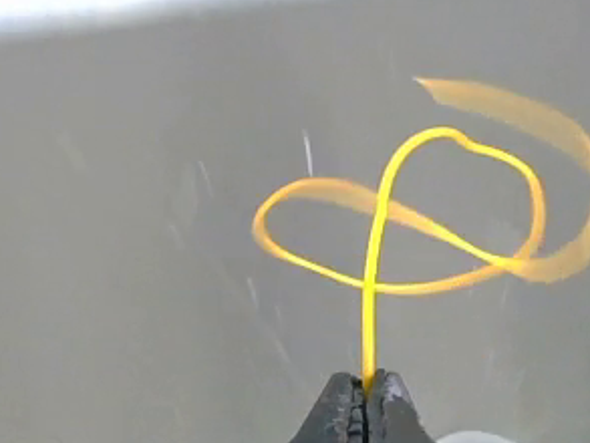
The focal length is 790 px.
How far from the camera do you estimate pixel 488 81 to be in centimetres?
52.3

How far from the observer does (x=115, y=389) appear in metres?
0.45

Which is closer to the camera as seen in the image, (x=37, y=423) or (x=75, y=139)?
(x=37, y=423)

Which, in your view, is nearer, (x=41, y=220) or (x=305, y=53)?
(x=41, y=220)

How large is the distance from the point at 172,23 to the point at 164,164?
97 mm

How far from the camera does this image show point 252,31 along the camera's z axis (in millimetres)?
526

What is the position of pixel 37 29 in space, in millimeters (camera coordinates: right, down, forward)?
(-160, -119, 518)

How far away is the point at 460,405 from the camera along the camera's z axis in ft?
1.49

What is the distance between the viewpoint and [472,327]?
469 mm

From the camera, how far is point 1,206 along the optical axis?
18.89 inches

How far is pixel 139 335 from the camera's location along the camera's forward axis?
0.46 m

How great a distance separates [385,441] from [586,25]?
1.659 feet

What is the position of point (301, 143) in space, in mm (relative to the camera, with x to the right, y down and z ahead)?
(5, -48, 502)

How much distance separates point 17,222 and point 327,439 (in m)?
0.41

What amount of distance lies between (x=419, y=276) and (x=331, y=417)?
0.37m

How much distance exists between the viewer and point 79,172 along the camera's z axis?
0.49 meters

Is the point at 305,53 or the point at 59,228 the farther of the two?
the point at 305,53

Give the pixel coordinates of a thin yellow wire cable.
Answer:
(371, 301)
